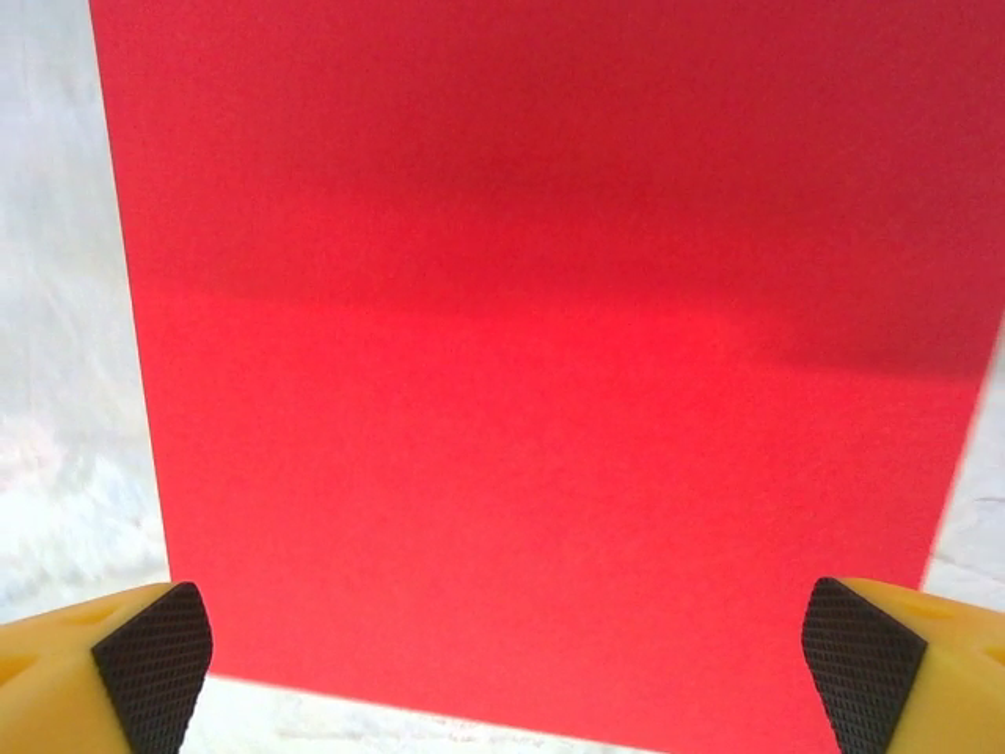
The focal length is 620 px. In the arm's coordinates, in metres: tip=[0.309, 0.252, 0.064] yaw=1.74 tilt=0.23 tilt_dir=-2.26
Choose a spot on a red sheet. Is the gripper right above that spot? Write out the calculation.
Red sheet: pixel (567, 322)
Spot straight below the gripper: (538, 463)
Error right in the picture ≈ 0.006 m
Error up in the picture ≈ 0.034 m
Picture right, in the arm's axes = (cos(yaw), sin(yaw)) = (cos(1.74), sin(1.74)) = (-0.168, 0.986)
Picture up, in the arm's axes = (-sin(yaw), cos(yaw)) = (-0.986, -0.168)
Move = error right × picture right + error up × picture up = 0.006 × (-0.168, 0.986) + 0.034 × (-0.986, -0.168) = (-0.035, 0.000) m
New position = tip + move = (0.309, 0.252) + (-0.035, 0.000) = (0.274, 0.252) m
Distance to move = √((-0.035)² + 0.000²) = 0.035 m
Lined up (within 0.02 m)? 0.035 ≥ 0.02, so no
